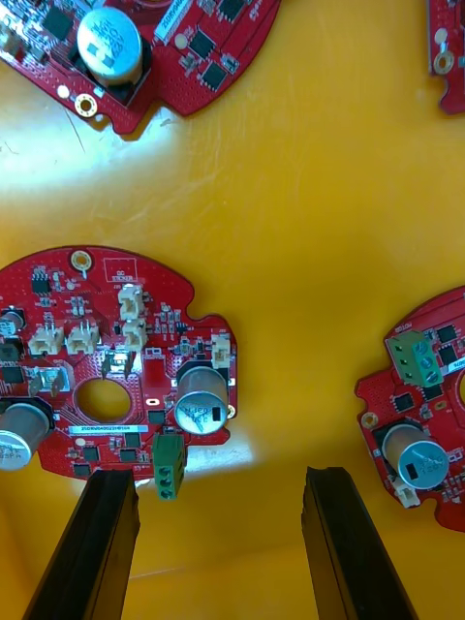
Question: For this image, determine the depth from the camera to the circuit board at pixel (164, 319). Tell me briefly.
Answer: 11.9 cm from the camera.

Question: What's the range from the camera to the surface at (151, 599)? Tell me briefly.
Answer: 14.7 cm.

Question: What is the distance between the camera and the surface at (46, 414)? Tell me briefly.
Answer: Approximately 12.9 cm.

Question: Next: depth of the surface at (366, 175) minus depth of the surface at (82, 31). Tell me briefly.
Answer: By about 3.2 cm.

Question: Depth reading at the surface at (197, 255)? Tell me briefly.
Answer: About 12.8 cm from the camera.

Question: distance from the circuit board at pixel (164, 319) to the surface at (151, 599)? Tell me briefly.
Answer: They're about 11.5 cm apart.

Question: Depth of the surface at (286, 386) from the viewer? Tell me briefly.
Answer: 13.9 cm or so.

